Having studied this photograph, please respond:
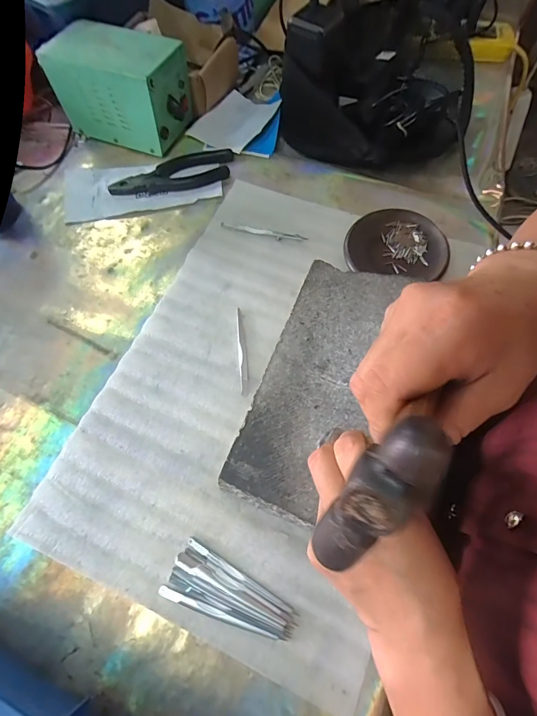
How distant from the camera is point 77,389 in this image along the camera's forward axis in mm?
388

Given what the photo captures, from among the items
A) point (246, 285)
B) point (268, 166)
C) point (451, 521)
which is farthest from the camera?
point (268, 166)

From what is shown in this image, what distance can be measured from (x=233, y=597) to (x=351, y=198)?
0.461 metres

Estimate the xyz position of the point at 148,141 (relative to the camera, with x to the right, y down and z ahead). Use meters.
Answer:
(-0.165, -0.297, 0.506)

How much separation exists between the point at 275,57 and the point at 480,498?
667 mm

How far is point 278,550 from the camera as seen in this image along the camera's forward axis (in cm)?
32.0

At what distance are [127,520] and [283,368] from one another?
197 millimetres

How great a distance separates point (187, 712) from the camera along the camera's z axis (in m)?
0.284

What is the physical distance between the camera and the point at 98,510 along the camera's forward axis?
33.9 cm

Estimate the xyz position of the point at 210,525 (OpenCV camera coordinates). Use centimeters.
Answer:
(-5.2, 15.0, 33.1)

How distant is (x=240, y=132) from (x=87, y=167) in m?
0.230

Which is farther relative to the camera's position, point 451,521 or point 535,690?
point 451,521

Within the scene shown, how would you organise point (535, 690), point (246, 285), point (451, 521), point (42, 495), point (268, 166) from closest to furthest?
point (535, 690) → point (451, 521) → point (42, 495) → point (246, 285) → point (268, 166)

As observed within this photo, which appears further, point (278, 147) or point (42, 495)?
point (278, 147)

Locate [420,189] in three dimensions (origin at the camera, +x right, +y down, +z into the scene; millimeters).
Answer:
(199, -220, 484)

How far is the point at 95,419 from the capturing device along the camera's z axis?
0.372 metres

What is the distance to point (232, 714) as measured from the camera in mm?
282

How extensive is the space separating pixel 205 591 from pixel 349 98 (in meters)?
0.620

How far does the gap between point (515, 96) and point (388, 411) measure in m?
1.026

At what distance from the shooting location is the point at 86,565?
0.321 metres

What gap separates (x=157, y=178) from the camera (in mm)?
492

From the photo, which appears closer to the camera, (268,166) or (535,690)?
(535,690)

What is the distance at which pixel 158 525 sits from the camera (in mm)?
331
